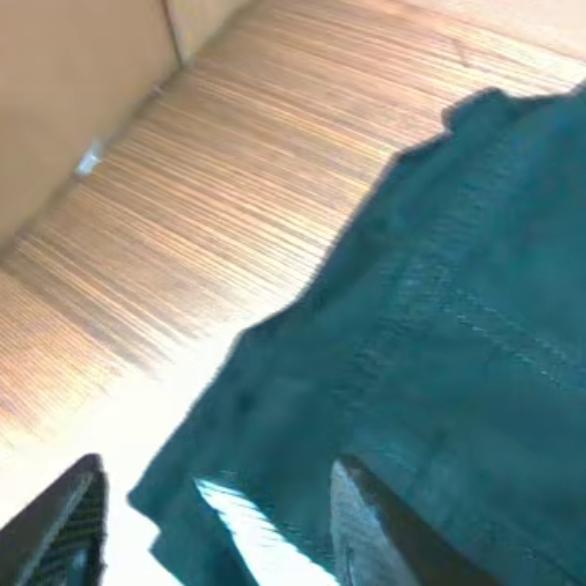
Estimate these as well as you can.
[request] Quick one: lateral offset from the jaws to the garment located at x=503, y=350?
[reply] Right by 3.4 inches
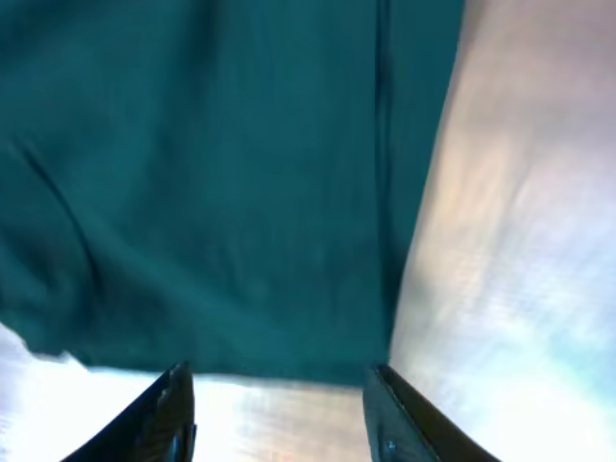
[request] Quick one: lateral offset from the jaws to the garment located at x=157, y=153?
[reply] Left by 3.0 inches
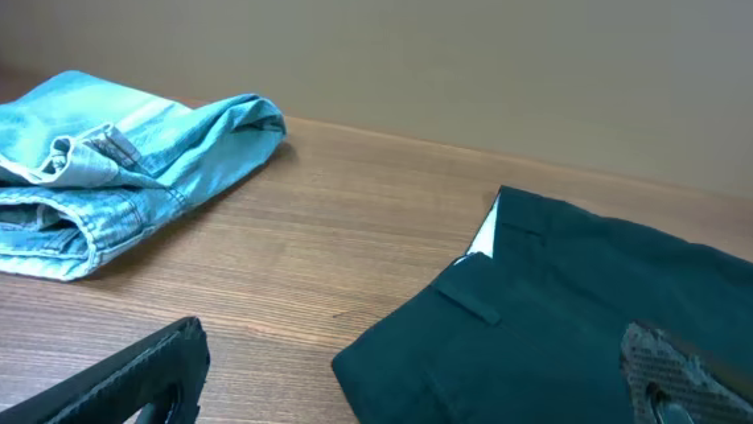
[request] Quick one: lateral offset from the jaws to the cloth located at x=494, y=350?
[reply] Right by 2.2 inches
